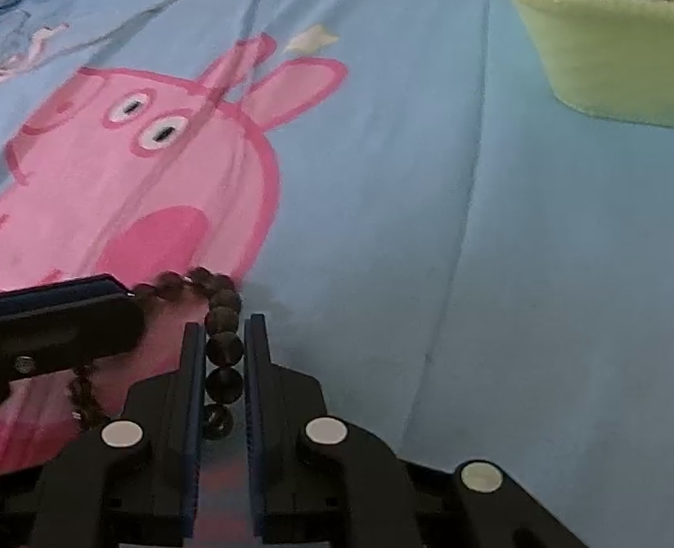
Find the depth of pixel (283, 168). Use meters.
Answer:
Pixel (283, 168) has a depth from the camera of 0.184 meters.
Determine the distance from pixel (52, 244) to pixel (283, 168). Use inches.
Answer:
The direct distance between pixel (52, 244) and pixel (283, 168) works out to 4.2 inches.
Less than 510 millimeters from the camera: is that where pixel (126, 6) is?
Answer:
yes
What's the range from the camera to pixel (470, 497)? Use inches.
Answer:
The distance from the camera to pixel (470, 497) is 2.8 inches.
